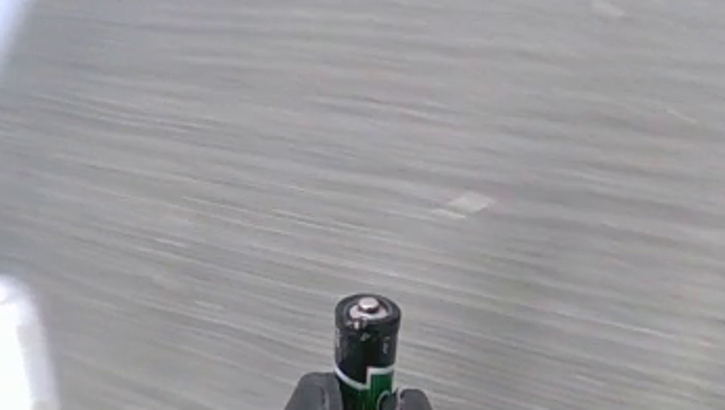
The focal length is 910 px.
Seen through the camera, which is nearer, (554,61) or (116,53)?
(554,61)

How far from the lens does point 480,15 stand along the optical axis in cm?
51.3

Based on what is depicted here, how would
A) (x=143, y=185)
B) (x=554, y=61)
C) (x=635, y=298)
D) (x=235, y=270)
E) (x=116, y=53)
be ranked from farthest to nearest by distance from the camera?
1. (x=116, y=53)
2. (x=143, y=185)
3. (x=235, y=270)
4. (x=554, y=61)
5. (x=635, y=298)

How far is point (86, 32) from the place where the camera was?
682mm

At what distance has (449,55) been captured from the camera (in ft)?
1.68

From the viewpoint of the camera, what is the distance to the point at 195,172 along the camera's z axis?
1.875ft

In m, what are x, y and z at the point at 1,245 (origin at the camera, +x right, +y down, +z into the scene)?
(-0.251, 0.029, 0.635)

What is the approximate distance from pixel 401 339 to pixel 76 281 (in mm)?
242

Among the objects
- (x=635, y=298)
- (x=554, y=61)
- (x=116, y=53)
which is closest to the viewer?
(x=635, y=298)

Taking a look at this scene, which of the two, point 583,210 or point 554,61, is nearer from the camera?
point 583,210

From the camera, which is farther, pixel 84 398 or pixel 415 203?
pixel 84 398

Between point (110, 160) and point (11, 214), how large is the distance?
3.56 inches

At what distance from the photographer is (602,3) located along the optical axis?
0.48m

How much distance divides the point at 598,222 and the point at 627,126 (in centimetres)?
5.1

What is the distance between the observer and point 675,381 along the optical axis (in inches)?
15.02

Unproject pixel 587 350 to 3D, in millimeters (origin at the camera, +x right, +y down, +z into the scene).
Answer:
(103, 67, 406)

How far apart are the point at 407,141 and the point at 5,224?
312 mm

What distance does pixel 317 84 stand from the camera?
1.808ft

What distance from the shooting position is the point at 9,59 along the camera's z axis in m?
0.72

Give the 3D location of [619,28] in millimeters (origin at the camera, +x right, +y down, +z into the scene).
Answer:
(130, -89, 467)

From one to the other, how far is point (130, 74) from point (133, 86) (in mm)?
11

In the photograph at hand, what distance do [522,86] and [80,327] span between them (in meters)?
0.31

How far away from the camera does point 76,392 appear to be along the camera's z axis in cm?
54.7
